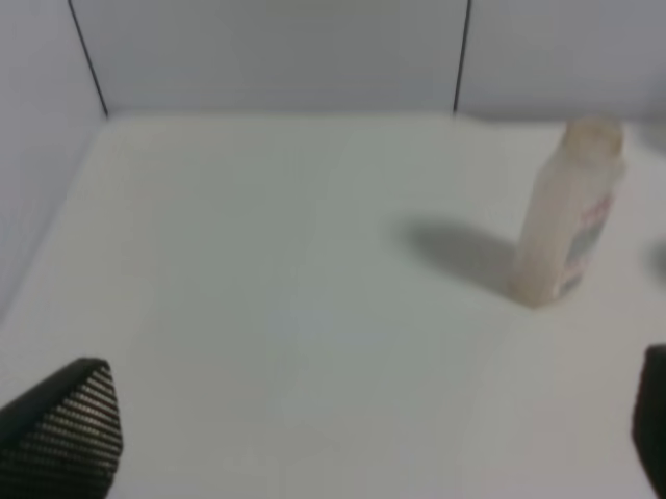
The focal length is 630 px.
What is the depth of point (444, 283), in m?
0.546
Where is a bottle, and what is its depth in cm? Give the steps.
Pixel: (579, 179)
Endpoints: (532, 197), (603, 225)
Apparent span = √((603 − 532)² + (225 − 197)²) = 76 px
Actual span ≈ 5.7 cm
Distance = focal length × actual span / apparent span = 630 × 5.7 / 76 = 47.2 cm
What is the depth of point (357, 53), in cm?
68.7
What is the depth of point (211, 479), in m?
0.408
